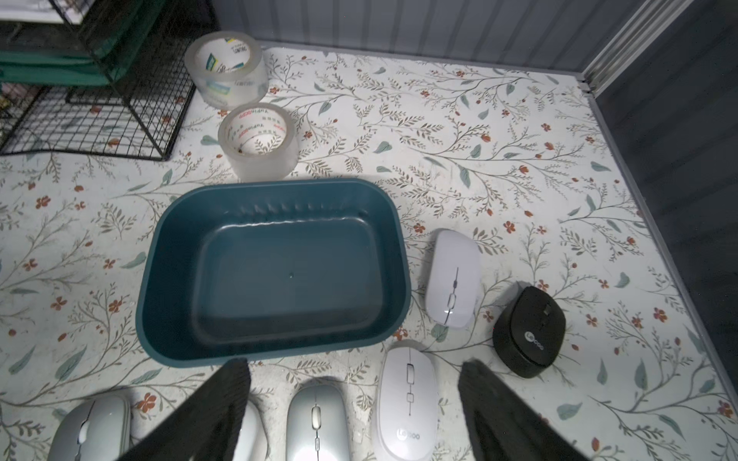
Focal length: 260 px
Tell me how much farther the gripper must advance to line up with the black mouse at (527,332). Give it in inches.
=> 5.6in
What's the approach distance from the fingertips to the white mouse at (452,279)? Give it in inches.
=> 7.2in
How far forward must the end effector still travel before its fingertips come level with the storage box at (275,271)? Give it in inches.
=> 7.5in
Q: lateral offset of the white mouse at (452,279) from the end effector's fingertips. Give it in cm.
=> right: 10.8cm
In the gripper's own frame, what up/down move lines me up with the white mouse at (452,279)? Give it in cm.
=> down: 9.9cm
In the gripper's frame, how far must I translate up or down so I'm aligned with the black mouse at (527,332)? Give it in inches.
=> down: 5.2in
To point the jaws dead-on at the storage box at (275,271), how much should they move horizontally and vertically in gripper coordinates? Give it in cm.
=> left: 10.1cm / down: 9.4cm
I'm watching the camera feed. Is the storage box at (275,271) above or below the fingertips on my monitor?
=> above
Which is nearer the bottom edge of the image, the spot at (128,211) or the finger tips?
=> the finger tips
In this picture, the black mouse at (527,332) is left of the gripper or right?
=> right
